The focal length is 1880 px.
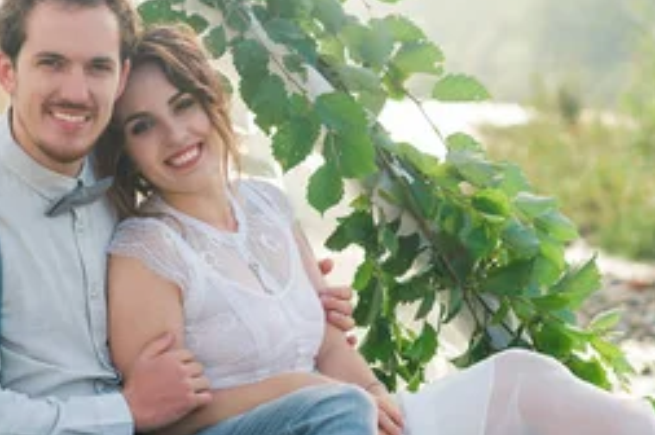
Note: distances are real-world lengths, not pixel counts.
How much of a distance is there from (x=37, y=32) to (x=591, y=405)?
1.49 m

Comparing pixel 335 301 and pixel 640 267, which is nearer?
pixel 335 301

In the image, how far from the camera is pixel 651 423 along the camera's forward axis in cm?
425

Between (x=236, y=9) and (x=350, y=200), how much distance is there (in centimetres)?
60

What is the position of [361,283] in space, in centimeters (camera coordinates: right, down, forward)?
(9, 17, 491)

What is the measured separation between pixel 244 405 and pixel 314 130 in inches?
35.5

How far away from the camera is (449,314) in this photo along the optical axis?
4.85m

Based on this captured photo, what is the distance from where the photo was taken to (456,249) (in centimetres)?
486

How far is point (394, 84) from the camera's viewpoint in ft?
16.1

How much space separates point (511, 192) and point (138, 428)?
4.76 ft

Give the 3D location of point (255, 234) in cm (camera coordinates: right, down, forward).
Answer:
(-16, 4, 422)

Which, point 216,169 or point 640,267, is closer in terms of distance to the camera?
point 216,169

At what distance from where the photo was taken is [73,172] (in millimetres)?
3955

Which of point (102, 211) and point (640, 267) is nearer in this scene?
point (102, 211)

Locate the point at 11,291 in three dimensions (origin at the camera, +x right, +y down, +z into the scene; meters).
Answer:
(-0.64, 0.15, 3.83)

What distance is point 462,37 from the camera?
48129 mm

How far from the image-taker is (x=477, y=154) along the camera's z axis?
486 cm

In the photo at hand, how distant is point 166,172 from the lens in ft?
13.3

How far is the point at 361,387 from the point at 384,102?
978 mm

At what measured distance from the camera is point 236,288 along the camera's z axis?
403 centimetres

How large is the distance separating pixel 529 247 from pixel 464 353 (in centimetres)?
39
